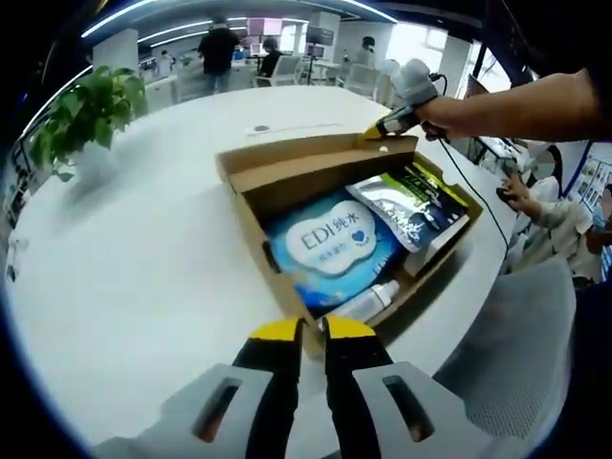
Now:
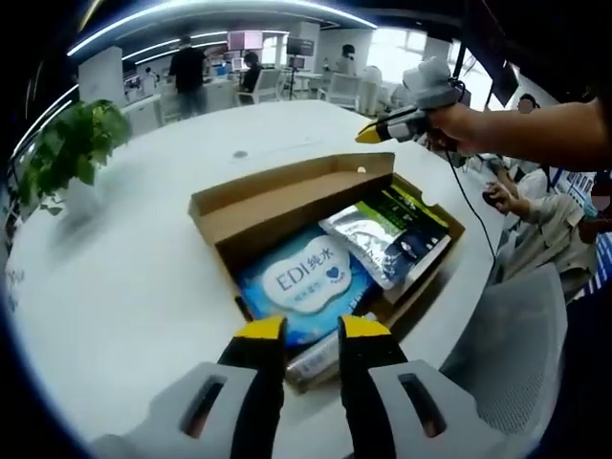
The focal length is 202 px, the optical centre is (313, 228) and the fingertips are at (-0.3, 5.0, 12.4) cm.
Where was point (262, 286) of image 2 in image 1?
[286, 243]
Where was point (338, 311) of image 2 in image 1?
[361, 274]
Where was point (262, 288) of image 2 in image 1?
[286, 245]
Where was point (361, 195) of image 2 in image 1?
[385, 168]
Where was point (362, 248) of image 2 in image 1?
[388, 213]
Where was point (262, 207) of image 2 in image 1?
[289, 169]
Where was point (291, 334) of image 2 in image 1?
[314, 294]
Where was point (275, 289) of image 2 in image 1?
[300, 247]
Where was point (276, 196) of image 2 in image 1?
[301, 164]
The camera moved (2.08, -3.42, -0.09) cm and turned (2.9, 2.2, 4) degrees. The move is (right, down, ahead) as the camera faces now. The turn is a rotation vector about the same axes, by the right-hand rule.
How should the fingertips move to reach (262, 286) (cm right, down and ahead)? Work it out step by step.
Same point in image 1: (286, 243)
Lens distortion: too large to triangulate
Depth by eye ~ 21.4 cm
Right of the camera ~ -5.7 cm
Down from the camera ~ 6.5 cm
Offset = (right, down, depth) - fingertips = (-5.7, 6.5, 21.4) - (-0.3, 5.0, 12.4) = (-5.4, 1.5, 9.0) cm
Between the fingers? no
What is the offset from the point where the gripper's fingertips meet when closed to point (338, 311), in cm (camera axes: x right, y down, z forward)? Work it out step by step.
Same point in image 1: (361, 274)
Lens distortion: too large to triangulate
Depth by eye ~ 21.0 cm
Right of the camera ~ 2.7 cm
Down from the camera ~ 9.2 cm
Offset = (right, down, depth) - fingertips = (2.7, 9.2, 21.0) - (-0.3, 5.0, 12.4) = (3.0, 4.2, 8.6) cm
Between the fingers? no
